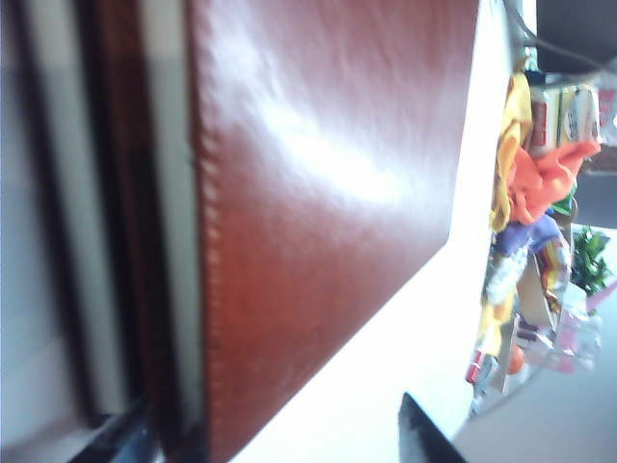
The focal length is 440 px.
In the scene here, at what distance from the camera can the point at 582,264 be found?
1.417m

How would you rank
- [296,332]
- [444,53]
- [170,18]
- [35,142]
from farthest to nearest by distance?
1. [444,53]
2. [296,332]
3. [35,142]
4. [170,18]

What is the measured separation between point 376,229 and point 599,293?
1.477 meters

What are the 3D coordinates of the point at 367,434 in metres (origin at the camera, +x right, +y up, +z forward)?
(0.039, -0.155, 0.337)

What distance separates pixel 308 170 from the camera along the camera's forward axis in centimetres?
10.6

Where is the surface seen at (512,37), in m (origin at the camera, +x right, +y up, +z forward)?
(0.287, 0.288, 0.647)

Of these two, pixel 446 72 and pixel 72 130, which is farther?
pixel 446 72

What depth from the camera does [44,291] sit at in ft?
0.327

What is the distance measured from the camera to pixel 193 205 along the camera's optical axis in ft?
0.262

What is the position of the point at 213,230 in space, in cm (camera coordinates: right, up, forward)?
(-1.9, 0.1, 8.1)

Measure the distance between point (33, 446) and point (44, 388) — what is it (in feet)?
0.046

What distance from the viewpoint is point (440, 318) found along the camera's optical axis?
51.6cm

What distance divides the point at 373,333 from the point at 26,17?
270 mm

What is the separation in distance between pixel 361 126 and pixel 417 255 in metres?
0.103

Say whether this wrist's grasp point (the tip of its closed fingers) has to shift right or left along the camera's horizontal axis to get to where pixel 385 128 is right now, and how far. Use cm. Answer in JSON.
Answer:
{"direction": "right", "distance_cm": 3.2}

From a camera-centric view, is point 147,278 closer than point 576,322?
Yes

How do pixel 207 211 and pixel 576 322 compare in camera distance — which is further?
pixel 576 322

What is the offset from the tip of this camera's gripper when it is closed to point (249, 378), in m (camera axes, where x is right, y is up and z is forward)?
(-0.006, 0.004, 0.006)

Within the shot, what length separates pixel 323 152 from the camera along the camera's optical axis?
11.0 cm

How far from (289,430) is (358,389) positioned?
91mm

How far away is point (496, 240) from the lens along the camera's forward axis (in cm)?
85.9

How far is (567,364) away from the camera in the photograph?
1.326 metres

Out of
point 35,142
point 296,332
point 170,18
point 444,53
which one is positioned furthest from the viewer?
point 444,53

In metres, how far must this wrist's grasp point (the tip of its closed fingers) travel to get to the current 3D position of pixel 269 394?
0.016

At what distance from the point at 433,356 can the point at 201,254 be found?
0.482 meters

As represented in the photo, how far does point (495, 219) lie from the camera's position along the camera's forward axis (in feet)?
2.502

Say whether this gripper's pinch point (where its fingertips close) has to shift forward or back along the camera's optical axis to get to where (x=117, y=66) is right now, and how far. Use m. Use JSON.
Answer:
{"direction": "back", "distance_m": 0.017}
